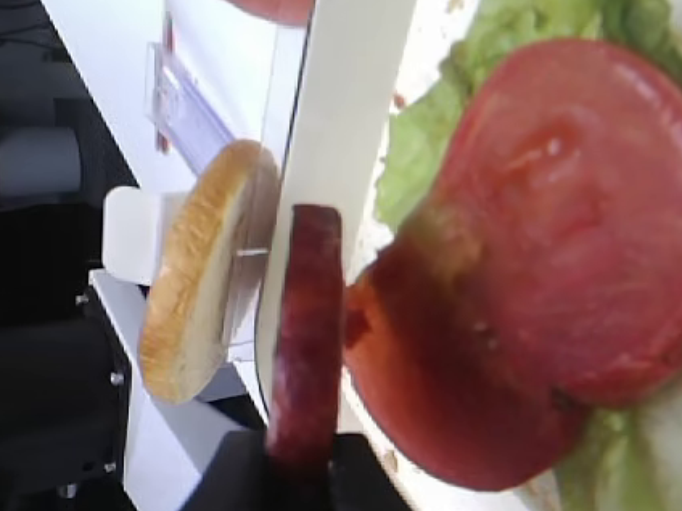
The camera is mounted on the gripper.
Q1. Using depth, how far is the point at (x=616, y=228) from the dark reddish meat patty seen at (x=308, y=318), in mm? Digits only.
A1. 48

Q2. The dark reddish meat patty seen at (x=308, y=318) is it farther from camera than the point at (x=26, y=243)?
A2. No

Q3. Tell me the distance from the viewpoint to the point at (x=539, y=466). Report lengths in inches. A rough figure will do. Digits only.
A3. 5

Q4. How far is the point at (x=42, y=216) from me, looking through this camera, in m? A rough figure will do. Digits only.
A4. 1.72

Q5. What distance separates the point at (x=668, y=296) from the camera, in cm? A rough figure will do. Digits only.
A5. 11

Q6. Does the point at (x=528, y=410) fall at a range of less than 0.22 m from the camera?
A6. Yes

